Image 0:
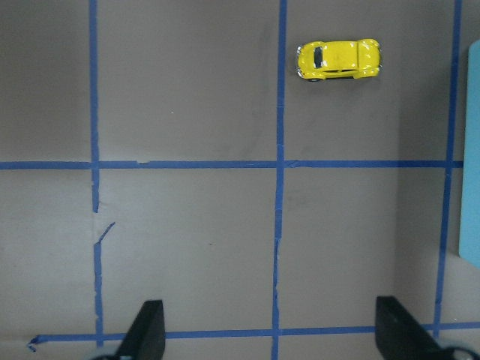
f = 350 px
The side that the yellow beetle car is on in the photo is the right.
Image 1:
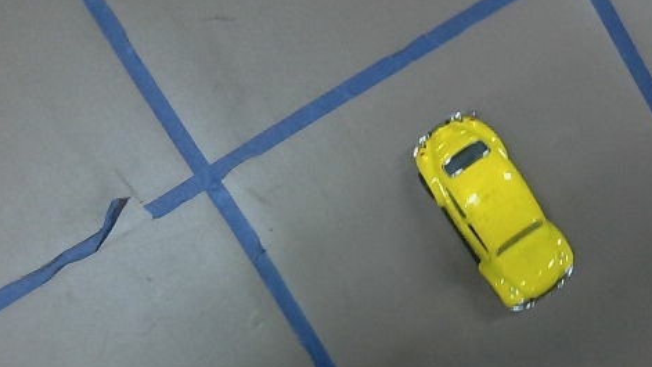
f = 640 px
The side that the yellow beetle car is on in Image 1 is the right.
